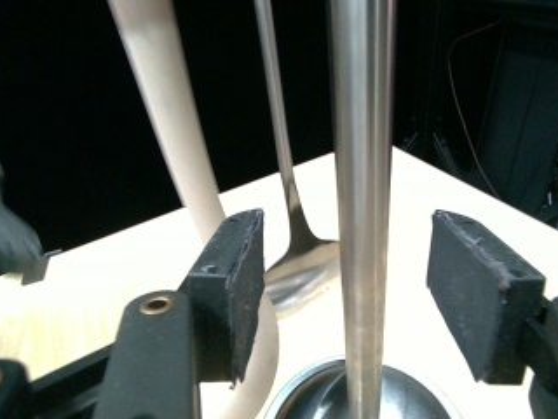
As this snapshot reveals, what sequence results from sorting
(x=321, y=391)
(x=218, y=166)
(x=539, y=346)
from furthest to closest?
(x=218, y=166) → (x=321, y=391) → (x=539, y=346)

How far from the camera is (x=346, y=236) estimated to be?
5.40 inches

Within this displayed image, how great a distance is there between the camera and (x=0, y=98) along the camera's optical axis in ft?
2.856

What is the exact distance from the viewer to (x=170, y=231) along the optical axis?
49.2 cm

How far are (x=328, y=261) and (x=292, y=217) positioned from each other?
0.144 ft

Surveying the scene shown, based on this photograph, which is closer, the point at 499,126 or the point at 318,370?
the point at 318,370

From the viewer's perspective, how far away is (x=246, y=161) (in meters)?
1.207

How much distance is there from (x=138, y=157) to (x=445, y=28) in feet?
3.299

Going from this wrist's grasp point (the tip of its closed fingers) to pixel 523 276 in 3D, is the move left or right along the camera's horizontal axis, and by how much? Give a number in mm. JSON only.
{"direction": "right", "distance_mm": 27}

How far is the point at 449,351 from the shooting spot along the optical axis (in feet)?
0.996

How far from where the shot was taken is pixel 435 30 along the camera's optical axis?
3.777 ft

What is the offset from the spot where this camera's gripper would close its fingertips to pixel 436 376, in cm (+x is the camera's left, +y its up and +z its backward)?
(-10.7, -12.5, -17.7)

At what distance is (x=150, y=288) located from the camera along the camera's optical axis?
41.3 centimetres

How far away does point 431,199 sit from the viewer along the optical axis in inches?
18.69

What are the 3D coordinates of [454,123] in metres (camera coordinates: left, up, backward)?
(-0.640, 0.315, -1.332)

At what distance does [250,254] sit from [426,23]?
133.2 centimetres

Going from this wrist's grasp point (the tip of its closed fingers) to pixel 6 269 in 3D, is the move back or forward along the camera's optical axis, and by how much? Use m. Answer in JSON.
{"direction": "forward", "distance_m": 0.107}

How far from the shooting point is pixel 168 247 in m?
0.466

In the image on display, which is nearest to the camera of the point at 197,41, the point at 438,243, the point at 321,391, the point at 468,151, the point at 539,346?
the point at 539,346

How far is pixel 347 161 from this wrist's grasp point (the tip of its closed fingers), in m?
0.023

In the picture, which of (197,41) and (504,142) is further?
(504,142)

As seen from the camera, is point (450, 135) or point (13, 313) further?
point (450, 135)

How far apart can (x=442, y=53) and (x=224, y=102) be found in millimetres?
727

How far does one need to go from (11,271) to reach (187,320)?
0.204 m

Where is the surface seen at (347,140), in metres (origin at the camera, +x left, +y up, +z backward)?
(-0.021, 0.021, -0.113)

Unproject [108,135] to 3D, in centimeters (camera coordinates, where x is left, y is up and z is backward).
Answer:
(42.9, 18.8, -99.8)

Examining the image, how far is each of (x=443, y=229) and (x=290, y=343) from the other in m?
0.268
